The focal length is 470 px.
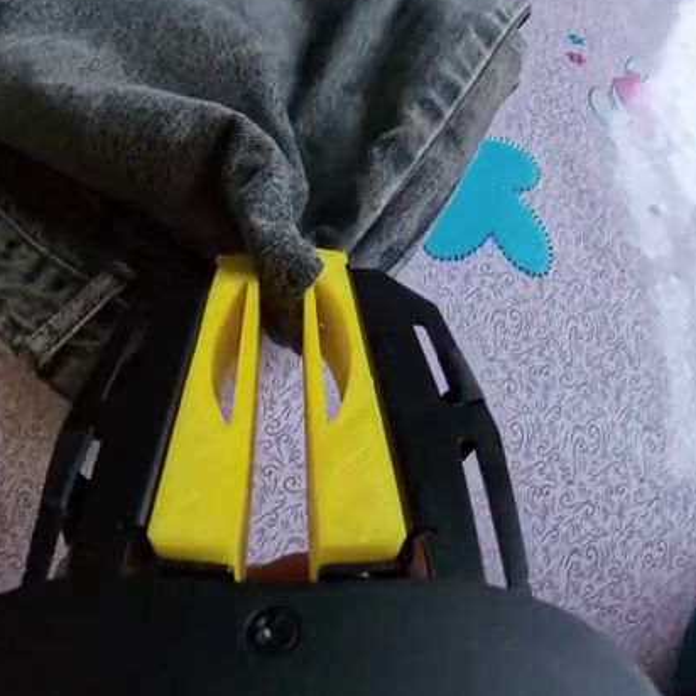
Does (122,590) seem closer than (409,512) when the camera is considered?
Yes

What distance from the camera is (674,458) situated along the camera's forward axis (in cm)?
20.6

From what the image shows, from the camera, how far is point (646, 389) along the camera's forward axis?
217mm

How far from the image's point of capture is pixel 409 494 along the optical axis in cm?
7.3

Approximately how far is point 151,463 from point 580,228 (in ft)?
0.82

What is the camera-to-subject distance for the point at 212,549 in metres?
0.06

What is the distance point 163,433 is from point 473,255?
0.19m

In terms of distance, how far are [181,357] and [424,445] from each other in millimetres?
47

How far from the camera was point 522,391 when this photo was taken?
21.2cm

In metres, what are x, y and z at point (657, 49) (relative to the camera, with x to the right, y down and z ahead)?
(0.282, -0.237, 0.314)

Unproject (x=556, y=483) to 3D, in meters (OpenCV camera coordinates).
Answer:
(0.092, 0.061, 0.200)

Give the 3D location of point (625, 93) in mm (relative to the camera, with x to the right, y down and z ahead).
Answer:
(212, -172, 287)

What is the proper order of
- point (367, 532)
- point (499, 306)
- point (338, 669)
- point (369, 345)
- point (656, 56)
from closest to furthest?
1. point (338, 669)
2. point (367, 532)
3. point (369, 345)
4. point (499, 306)
5. point (656, 56)

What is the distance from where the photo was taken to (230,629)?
0.162 feet

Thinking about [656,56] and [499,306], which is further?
[656,56]

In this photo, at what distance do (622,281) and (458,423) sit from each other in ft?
0.67

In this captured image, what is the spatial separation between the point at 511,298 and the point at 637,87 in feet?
0.74

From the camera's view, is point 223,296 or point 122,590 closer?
point 122,590

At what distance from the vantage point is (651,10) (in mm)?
338

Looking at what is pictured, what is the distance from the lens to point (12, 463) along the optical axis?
17.4cm

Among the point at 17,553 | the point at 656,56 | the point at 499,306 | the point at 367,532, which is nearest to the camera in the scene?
the point at 367,532

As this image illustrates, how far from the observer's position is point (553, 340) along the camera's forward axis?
0.727ft

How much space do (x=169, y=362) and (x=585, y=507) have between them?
191 mm
